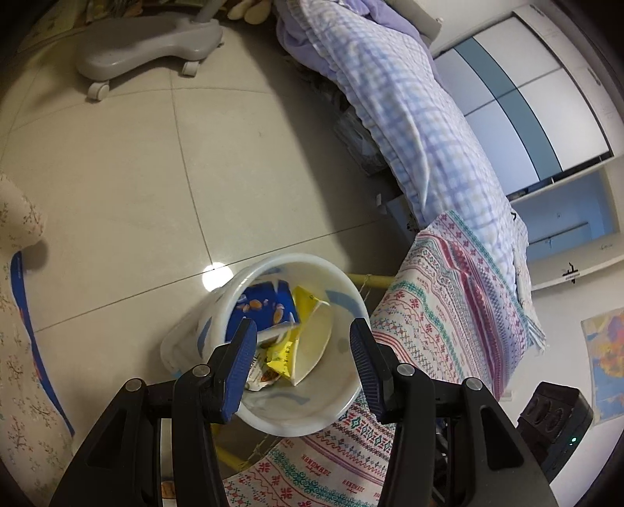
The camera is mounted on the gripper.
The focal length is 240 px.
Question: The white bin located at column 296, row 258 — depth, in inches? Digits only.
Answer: 9

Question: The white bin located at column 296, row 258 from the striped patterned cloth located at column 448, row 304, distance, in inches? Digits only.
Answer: 13

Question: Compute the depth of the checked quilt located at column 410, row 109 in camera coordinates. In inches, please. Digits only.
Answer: 19

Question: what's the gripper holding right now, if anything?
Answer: nothing, it's open

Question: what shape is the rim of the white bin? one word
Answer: round

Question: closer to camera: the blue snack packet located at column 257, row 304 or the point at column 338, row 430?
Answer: point at column 338, row 430

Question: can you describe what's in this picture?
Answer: a black gripper is over a white bin with some wrappers in it, on a tiled bedroom floor beside a bed with checked and patterned covers.

